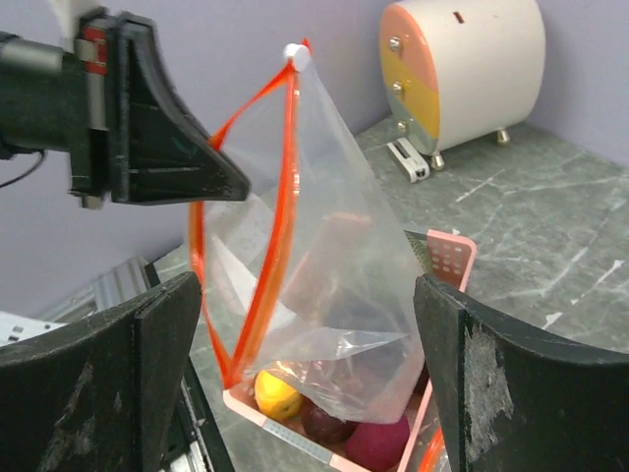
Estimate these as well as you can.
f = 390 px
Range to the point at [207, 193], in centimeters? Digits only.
25.7
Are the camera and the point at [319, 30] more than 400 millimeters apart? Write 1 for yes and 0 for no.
1
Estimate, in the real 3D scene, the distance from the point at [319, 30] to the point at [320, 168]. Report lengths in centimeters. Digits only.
53.2
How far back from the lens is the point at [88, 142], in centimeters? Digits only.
20.0
